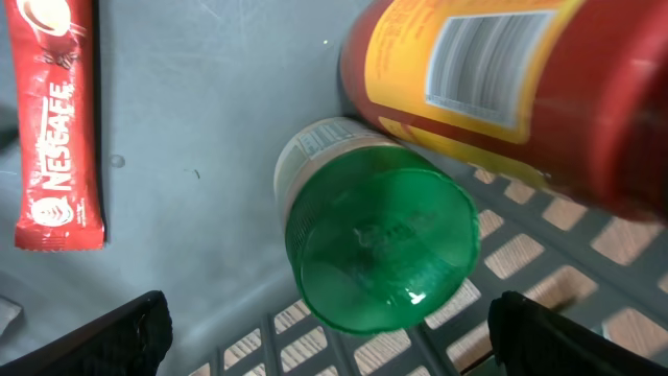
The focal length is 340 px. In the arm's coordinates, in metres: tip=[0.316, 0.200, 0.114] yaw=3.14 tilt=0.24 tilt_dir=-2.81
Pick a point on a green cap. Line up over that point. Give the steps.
Green cap: at (381, 230)
Where the gripper would land: (321, 277)
Error right in the picture ≈ 0.020 m
Error up in the picture ≈ 0.014 m
Picture right, in the arm's axes = (cos(yaw), sin(yaw)) = (cos(3.14), sin(3.14)) = (-1.000, 0.002)
Picture up, in the arm's axes = (-sin(yaw), cos(yaw)) = (-0.002, -1.000)
Move = error right × picture right + error up × picture up = 0.020 × (-1.000, 0.002) + 0.014 × (-0.002, -1.000) = (-0.020, -0.014) m
New position = tip + move = (0.316, 0.200) + (-0.020, -0.014) = (0.296, 0.186) m
Distance to move = √((-0.020)² + (-0.014)²) = 0.024 m
Already lined up (within 0.02 m)? 0.024 ≥ 0.02, so no
